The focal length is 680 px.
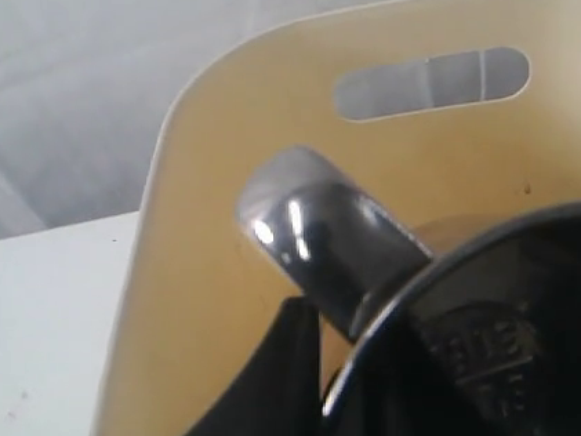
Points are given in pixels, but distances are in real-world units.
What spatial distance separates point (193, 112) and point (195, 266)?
5.5cm

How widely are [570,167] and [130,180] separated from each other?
0.943 ft

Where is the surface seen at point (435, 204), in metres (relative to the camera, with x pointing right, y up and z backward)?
(0.068, 0.006, -0.317)

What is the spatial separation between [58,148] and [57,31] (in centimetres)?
8.8

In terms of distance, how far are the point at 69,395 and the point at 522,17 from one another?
0.263 meters

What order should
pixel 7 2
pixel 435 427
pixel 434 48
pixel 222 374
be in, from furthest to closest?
pixel 7 2
pixel 434 48
pixel 222 374
pixel 435 427

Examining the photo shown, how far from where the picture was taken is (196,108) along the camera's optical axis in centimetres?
24.1

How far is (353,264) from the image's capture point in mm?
115

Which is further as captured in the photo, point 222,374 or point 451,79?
point 451,79

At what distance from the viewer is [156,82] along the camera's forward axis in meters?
0.404

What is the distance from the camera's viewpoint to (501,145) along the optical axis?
0.948 feet

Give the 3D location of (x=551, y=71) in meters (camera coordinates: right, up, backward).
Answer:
(0.101, 0.057, -0.256)

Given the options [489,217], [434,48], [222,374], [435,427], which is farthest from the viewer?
[489,217]

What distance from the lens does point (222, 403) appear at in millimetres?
86

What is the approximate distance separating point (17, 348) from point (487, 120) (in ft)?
0.846

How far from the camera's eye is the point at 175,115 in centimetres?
23.1

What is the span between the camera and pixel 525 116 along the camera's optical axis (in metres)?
0.275

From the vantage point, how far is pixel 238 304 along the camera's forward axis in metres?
0.247

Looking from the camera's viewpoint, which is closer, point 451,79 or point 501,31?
point 501,31

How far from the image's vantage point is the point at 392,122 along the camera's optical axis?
28.1 cm

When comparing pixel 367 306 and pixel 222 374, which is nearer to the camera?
pixel 367 306

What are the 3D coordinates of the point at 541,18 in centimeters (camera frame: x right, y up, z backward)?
(9.2, 7.3, -24.1)

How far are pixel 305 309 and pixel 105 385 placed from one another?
78mm
